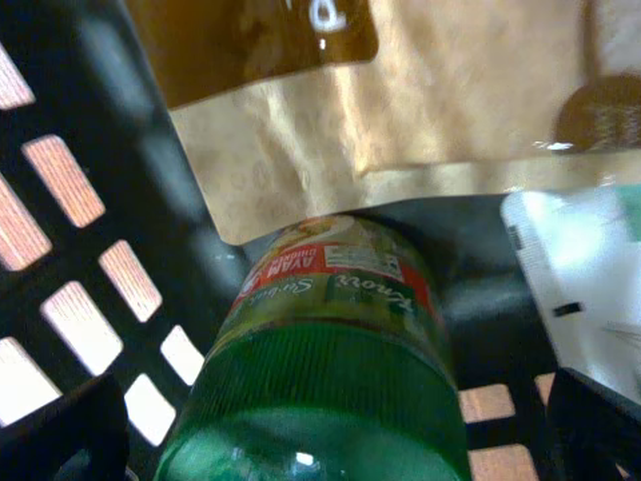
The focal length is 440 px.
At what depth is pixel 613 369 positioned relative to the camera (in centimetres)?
12.0

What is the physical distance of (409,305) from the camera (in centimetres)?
10.2

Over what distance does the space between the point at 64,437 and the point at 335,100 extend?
0.097 m

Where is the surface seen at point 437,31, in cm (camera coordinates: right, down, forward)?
(2.5, -4.5, 9.3)

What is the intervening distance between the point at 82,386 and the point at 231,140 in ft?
0.233

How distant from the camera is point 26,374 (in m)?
0.102

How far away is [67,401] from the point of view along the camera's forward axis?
0.261ft

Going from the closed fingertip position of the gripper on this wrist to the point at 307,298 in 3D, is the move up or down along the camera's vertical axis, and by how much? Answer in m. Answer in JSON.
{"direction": "up", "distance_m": 0.021}

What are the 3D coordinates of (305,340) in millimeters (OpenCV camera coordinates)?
(-3, 19, 85)

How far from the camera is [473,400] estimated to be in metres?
0.153

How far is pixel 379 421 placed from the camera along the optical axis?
7.2 cm

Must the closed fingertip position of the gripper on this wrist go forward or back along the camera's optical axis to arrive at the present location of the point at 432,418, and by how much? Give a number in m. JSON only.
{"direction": "back", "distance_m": 0.017}

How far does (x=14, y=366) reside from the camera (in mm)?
100

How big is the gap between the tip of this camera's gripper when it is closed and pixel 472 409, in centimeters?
8.2

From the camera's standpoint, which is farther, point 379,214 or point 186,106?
point 379,214

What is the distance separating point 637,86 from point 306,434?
94mm

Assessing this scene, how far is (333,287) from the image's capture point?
3.92 inches

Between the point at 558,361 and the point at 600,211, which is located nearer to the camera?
the point at 600,211

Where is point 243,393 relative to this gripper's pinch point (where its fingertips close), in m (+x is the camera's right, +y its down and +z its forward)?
(-0.017, -0.007, -0.017)

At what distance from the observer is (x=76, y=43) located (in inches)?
4.93

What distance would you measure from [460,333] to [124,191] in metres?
0.122

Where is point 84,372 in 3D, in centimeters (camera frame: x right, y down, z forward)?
(-6.2, 3.5, 11.6)

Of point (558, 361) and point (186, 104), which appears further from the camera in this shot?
point (558, 361)

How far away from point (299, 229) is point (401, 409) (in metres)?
0.071

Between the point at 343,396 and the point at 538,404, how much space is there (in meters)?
0.104
